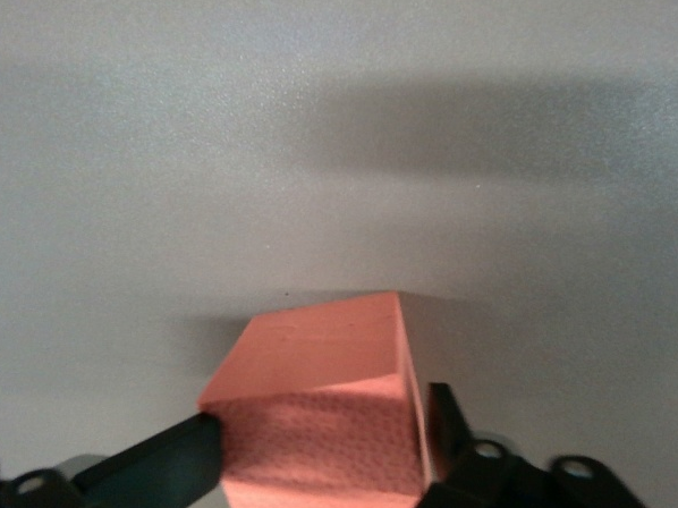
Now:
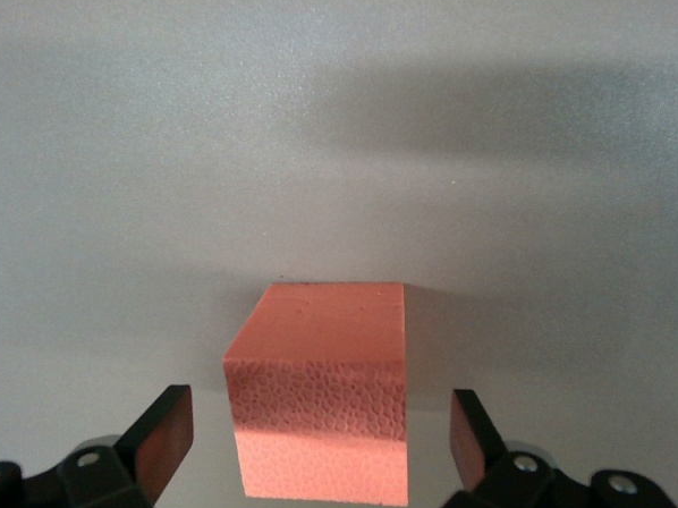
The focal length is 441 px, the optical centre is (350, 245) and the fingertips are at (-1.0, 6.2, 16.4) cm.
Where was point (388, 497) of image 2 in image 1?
out of view
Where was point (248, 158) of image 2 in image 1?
[240, 176]
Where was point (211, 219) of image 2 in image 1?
[201, 241]
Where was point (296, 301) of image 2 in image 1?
[281, 328]
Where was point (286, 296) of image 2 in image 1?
[270, 325]
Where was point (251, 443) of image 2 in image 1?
[244, 499]
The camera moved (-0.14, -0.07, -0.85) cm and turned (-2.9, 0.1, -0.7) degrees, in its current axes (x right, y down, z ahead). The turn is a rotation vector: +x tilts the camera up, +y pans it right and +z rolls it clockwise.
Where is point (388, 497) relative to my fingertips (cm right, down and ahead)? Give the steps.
Match in image 1: out of view, so can't triangulate
Depth ≈ 15.1 cm
Right of the camera = (x - centre x) * depth / focal length = (388 - 350) * 15.1 / 441 = 1.3 cm
Down from the camera = (y - centre y) * depth / focal length = (497 - 245) * 15.1 / 441 = 8.6 cm
Offset = (right, down, depth) - fingertips = (1.3, 8.6, 15.1) - (-1.0, 6.2, 16.4) = (2.3, 2.4, -1.3) cm
Between the fingers? no
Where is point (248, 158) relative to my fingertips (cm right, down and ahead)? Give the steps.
Match in image 1: (240, 176)
Lens distortion: small
Corrected for the turn = (240, 176) rotated by (2.9, -0.1, 0.7) degrees = (239, 152)
Disparity in x = 239 - 248 = -9 px, too small to triangulate
Depth ≈ 18.4 cm
Right of the camera = (x - centre x) * depth / focal length = (248 - 350) * 18.4 / 441 = -4.3 cm
Down from the camera = (y - centre y) * depth / focal length = (158 - 245) * 18.4 / 441 = -3.6 cm
Offset = (right, down, depth) - fingertips = (-4.3, -3.6, 18.4) - (-1.0, 6.2, 16.4) = (-3.3, -9.8, 2.0) cm
Between the fingers? no
